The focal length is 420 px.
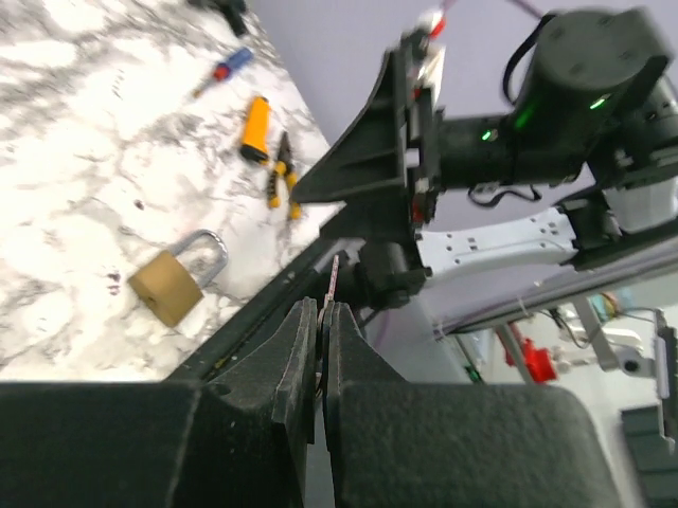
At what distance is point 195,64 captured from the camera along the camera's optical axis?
0.53 m

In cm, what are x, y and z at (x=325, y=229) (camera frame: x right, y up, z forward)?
(-1.5, 2.7, 37.9)

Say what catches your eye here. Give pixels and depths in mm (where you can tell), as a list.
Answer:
- thin key (334,277)
- yellow knife (254,127): 558 mm

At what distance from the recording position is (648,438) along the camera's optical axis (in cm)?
223.7

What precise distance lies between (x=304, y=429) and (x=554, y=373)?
150.6 cm

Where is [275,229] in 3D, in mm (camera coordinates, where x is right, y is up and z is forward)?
(-88, 40, 548)

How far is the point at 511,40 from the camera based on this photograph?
64.2 centimetres

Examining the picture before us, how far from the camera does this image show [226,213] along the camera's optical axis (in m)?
0.48

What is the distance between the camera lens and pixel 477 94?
688 millimetres

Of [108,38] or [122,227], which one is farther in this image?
[108,38]

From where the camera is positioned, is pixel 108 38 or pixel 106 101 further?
pixel 108 38

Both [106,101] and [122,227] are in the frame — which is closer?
[122,227]

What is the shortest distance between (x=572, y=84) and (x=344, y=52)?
589mm

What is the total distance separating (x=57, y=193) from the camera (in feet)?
1.07

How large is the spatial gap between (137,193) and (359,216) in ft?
0.69

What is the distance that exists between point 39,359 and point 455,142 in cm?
32.4

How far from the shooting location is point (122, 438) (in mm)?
30

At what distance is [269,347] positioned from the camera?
9.7 centimetres
